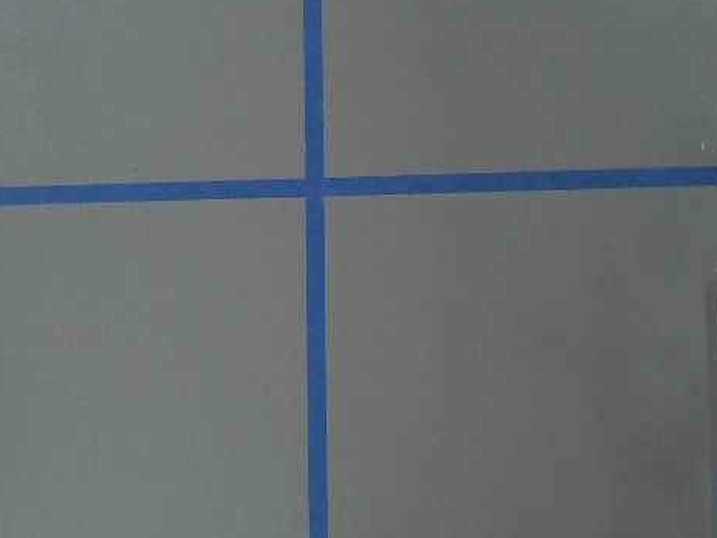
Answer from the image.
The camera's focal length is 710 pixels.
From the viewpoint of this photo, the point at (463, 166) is 37.8cm away.
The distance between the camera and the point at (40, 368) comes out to 38.5cm.
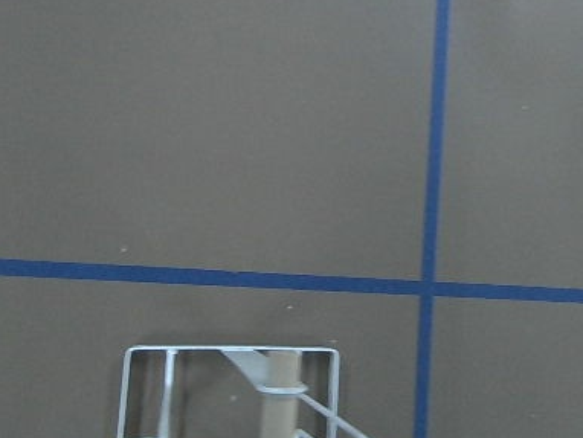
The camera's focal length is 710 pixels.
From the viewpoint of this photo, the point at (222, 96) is 47.1cm away.
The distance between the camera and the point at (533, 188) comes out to 50.4cm.
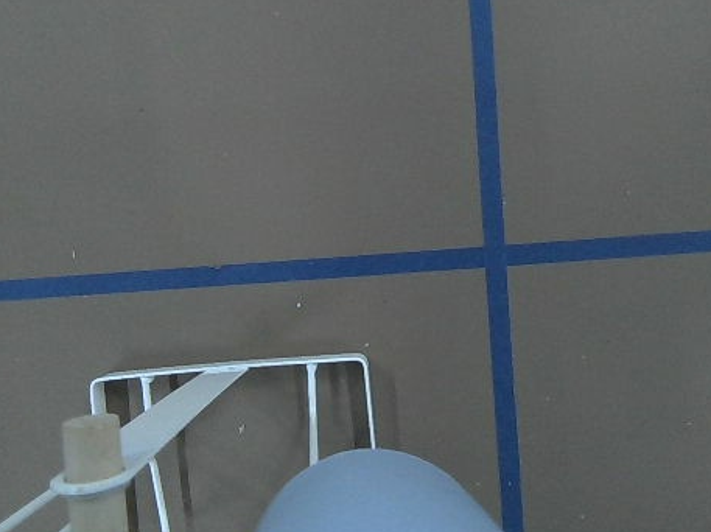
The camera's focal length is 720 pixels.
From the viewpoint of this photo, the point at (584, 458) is 34.2cm away.
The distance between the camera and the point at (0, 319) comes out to 35.6cm.
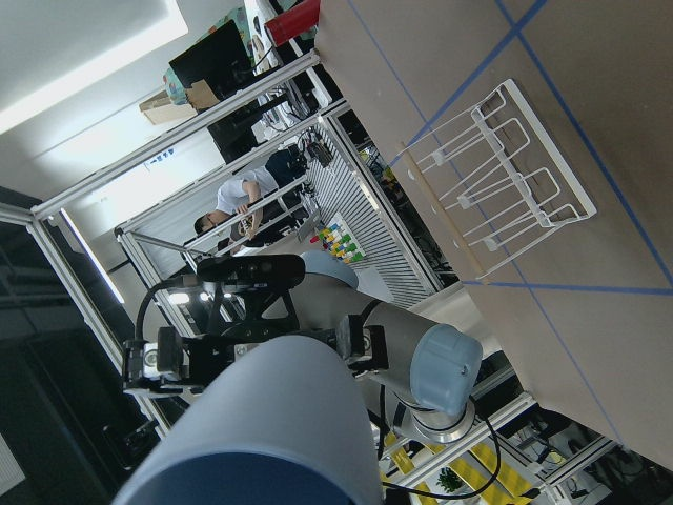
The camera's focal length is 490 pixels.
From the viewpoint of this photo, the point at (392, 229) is 202.4cm away.
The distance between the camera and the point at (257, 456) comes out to 18.8cm.
